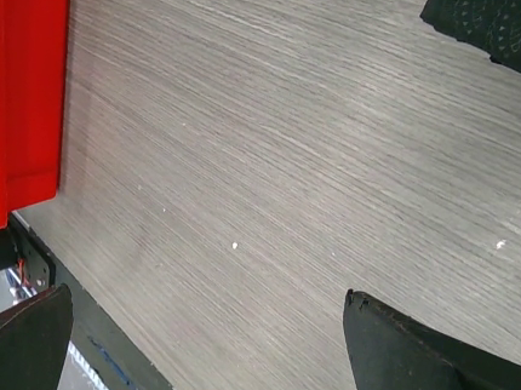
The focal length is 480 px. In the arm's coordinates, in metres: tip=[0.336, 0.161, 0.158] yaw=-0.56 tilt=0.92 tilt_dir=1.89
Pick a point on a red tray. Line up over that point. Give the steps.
Red tray: at (1, 153)
Where the gripper would land: (404, 212)
Error right in the image: about -0.344 m
Error up in the image: about -0.001 m
Image right, in the arm's axes = (cos(yaw), sin(yaw)) = (cos(-0.56), sin(-0.56)) = (0.847, -0.531)
Image up, in the arm's axes = (-sin(yaw), cos(yaw)) = (0.531, 0.847)
Move = error right * image right + error up * image up = -0.344 * (0.847, -0.531) + (-0.001) * (0.531, 0.847) = (-0.292, 0.182) m
Target = tip + move = (0.336, 0.161) + (-0.292, 0.182) = (0.044, 0.343) m
Distance to move = sqrt((-0.292)^2 + 0.182^2) = 0.344 m
Lined up already (within 0.02 m)? 0.344 >= 0.02, so no
